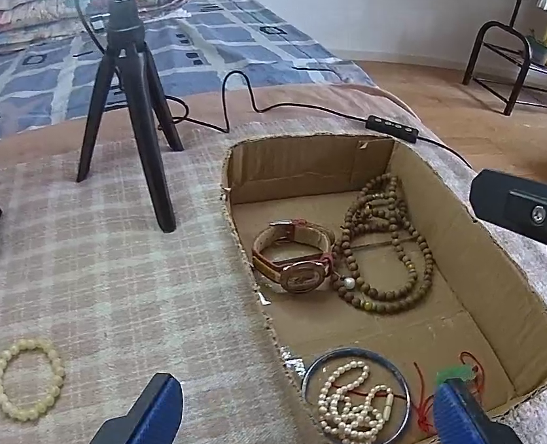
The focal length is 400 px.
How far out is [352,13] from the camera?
164.1 cm

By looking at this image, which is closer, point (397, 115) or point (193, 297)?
point (193, 297)

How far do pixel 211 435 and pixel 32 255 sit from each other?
8.78 inches

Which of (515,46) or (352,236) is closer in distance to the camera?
(352,236)

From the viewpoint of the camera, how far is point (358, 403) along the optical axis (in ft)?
0.73

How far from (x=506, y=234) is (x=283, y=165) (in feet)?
0.78

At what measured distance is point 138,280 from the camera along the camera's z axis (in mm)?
295

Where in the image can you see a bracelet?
[29, 378]

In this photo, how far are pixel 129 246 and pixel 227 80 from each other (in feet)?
1.33

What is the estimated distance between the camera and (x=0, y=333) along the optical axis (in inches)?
9.67

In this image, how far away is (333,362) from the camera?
246mm

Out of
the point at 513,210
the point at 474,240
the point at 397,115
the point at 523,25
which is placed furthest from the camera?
the point at 523,25

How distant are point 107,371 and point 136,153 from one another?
0.878ft

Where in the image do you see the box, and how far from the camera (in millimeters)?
(512, 282), 244 millimeters

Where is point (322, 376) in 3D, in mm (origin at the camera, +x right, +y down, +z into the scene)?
(30, 96, 237)

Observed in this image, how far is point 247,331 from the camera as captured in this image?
0.880 ft

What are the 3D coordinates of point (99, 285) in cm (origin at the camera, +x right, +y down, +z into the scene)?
(-13.5, 4.5, 28.9)

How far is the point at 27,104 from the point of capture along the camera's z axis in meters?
0.57

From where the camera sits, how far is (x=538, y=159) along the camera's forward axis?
1.28 m
